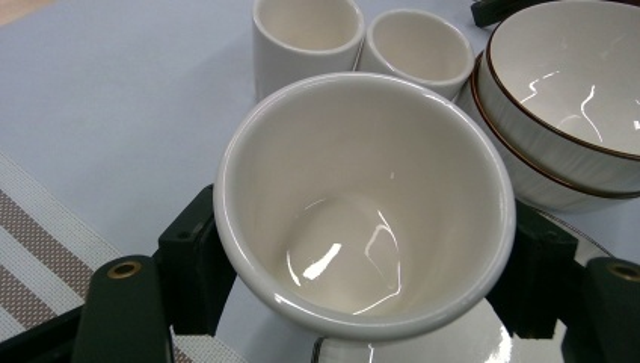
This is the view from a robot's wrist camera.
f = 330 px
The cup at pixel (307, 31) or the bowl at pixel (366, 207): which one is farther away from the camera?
The cup.
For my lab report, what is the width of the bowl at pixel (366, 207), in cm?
Approximately 6.6 centimeters.
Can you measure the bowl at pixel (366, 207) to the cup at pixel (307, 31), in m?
Approximately 0.148 meters.
